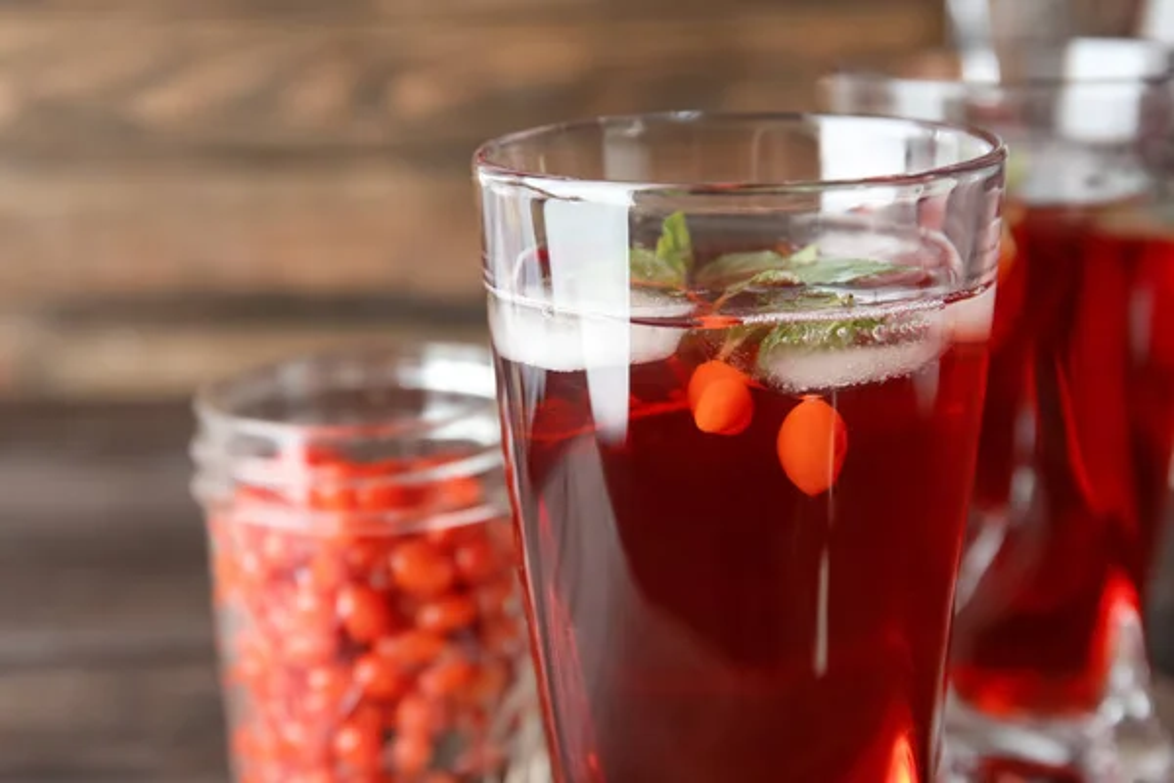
Depth reading at the orange berry at pixel (812, 445)? [cm] 32.8 centimetres.
Is distance camera to the glass rim at pixel (732, 188) smaller than 20 centimetres? True or false? False.
Can you tell how far the green mint leaf at pixel (750, 265) is from the camera? [cm] 34.4 centimetres.
i need the depth for the ice cube at pixel (586, 333)
[cm] 33.0 centimetres.
Need depth of the point at (685, 308) from the camera. [cm] 32.5 centimetres.
What is the distance between the camera and the point at (1051, 255)? [cm] 42.3 centimetres.
What's the range from the camera to the point at (621, 345)? [cm] 32.8 centimetres.
